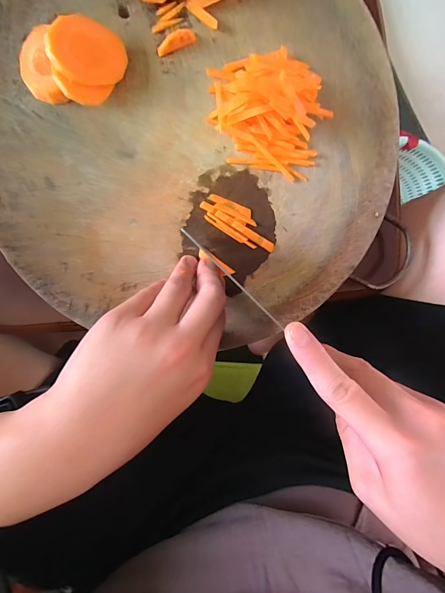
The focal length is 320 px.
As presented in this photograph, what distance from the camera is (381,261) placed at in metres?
0.346

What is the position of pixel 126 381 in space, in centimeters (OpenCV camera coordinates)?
(-5.3, 4.7, 17.6)

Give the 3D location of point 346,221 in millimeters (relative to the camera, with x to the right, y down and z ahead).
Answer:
(108, -65, 275)

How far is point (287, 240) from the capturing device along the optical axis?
0.892ft

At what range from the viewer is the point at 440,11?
0.805 meters

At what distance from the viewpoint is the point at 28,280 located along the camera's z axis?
0.828ft

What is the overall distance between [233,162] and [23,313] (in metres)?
0.257

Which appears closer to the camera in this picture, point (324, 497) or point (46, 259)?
point (46, 259)

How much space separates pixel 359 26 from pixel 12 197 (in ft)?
1.012

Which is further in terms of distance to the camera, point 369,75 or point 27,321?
point 27,321

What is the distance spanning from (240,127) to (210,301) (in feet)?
0.478

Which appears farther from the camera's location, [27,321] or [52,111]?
[27,321]

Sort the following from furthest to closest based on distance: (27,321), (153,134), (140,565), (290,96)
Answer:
(27,321), (140,565), (153,134), (290,96)

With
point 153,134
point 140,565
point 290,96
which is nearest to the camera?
point 290,96

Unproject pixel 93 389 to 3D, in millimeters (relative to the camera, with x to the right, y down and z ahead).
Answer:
(-70, 51, 172)

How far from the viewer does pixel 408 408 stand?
0.186 metres

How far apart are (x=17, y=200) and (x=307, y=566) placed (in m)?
0.354

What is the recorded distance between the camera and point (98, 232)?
25.5 cm

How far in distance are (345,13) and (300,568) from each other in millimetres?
433

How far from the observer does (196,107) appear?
10.02 inches

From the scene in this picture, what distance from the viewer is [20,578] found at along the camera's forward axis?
0.931 ft

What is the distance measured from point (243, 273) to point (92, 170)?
0.146 meters

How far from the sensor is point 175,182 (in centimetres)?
25.8
